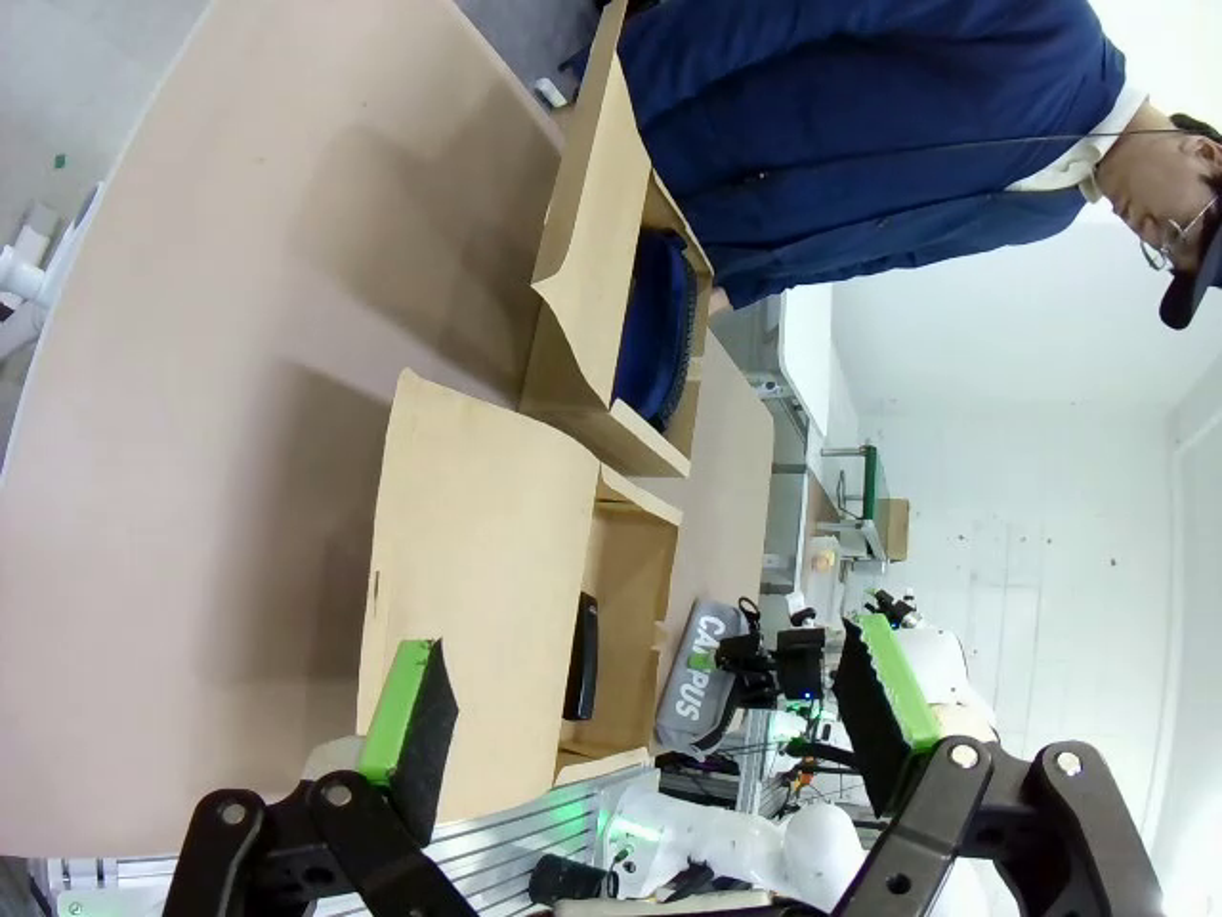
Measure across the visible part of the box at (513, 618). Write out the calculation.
True size ≈ 24.5 cm
Opposite edges: (488, 813), (540, 423)
Apparent size = √((540 − 488)² + (813 − 423)²) = 393 px
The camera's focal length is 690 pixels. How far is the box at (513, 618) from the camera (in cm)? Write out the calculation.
Distance from the camera = focal length × true size ÷ apparent size = 690 × 24.5 ÷ 393 = 43.0 cm
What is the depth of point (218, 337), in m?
0.319
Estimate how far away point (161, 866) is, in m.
0.274
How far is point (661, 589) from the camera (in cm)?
65.8
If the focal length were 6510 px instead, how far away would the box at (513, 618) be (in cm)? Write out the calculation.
Distance from the camera = focal length × true size ÷ apparent size = 6510 × 24.5 ÷ 393 = 405.8 cm
